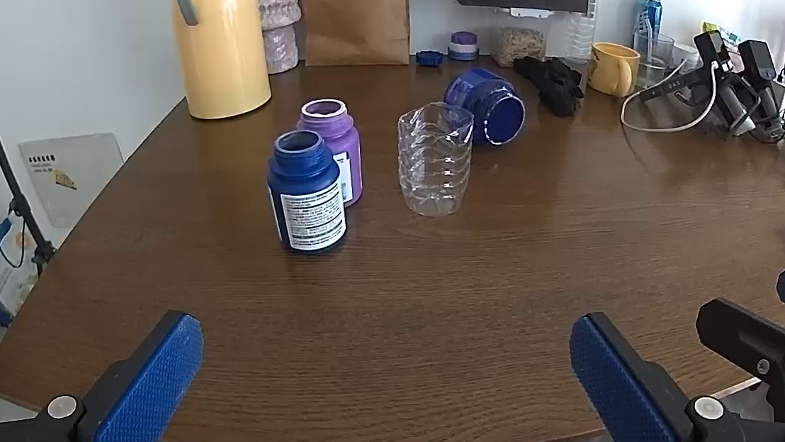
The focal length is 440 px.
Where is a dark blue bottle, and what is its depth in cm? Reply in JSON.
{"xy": [307, 201], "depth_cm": 34.7}
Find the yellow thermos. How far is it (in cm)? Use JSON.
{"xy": [218, 20], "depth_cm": 55.9}
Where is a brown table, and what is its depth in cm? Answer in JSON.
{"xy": [459, 304], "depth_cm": 32.9}
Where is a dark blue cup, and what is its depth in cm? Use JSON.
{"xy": [487, 107], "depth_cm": 48.8}
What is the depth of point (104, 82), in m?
0.91
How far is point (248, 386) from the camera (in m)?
0.27
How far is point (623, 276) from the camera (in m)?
0.34
